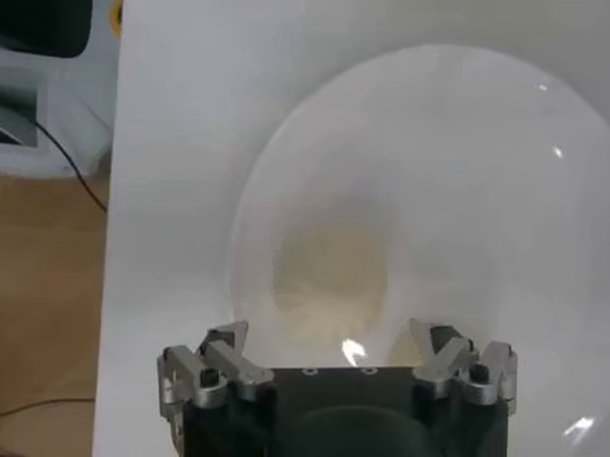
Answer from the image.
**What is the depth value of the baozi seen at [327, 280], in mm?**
Its depth is about 299mm.

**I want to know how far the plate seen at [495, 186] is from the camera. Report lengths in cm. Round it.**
I'd say 31cm.

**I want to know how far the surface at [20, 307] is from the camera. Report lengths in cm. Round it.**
It's roughly 105cm from the lens.

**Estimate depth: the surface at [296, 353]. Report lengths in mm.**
It's roughly 297mm from the lens.

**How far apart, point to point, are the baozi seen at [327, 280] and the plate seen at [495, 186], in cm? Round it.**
The distance is about 14cm.

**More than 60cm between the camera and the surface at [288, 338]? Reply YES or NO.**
NO

